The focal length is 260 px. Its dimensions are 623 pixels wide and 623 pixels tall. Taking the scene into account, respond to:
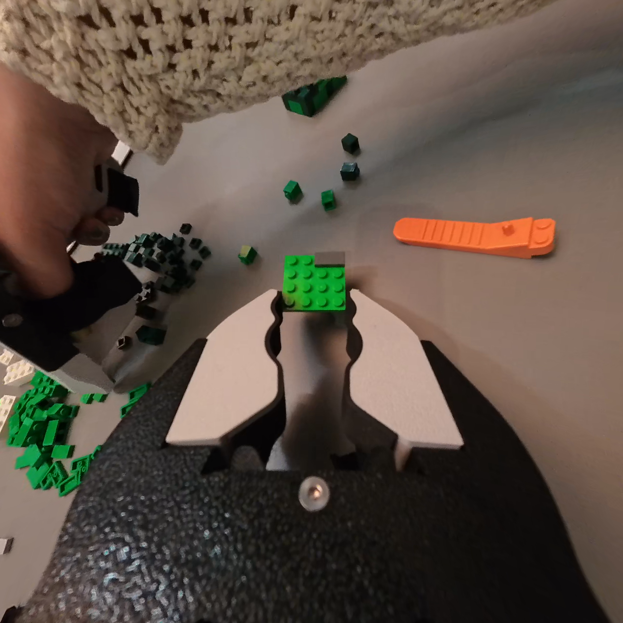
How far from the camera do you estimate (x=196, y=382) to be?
0.077 metres

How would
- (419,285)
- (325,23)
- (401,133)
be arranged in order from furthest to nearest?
(401,133), (419,285), (325,23)

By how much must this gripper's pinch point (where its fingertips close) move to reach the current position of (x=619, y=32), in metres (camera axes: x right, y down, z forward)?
(0.184, -0.158, 0.013)

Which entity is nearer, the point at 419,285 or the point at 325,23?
the point at 325,23

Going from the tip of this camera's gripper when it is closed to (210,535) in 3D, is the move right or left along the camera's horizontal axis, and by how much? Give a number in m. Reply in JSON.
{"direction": "left", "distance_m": 0.017}

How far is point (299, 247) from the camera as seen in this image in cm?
17.9

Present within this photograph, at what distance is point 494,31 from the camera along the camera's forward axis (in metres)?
0.189

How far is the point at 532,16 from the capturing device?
0.183 metres

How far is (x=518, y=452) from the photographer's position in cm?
6.0

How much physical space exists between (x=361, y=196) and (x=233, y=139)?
15.4 cm

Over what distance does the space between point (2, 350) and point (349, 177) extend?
1.150ft

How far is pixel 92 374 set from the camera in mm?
156

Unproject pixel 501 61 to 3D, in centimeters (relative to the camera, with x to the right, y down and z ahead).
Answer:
(12.9, -17.1, 17.8)

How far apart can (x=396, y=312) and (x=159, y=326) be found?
0.551 feet

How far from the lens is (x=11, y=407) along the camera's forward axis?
0.201 meters

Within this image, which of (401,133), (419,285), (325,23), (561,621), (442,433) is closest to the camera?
(561,621)

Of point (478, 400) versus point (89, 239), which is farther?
point (89, 239)

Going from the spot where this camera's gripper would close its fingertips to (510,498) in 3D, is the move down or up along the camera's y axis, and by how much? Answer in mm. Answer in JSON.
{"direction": "down", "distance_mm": 47}

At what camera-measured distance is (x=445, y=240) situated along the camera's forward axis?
14.2 cm

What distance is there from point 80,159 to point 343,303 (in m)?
0.144

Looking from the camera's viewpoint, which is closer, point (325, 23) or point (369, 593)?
point (369, 593)

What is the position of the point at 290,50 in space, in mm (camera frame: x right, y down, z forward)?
(-9, -108, 108)

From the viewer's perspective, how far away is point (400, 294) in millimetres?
145

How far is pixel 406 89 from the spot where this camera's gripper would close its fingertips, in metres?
0.182

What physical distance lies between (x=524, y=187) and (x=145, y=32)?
0.187 metres

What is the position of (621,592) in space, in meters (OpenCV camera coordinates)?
(0.102, 0.092, 0.086)

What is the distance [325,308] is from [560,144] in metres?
0.160
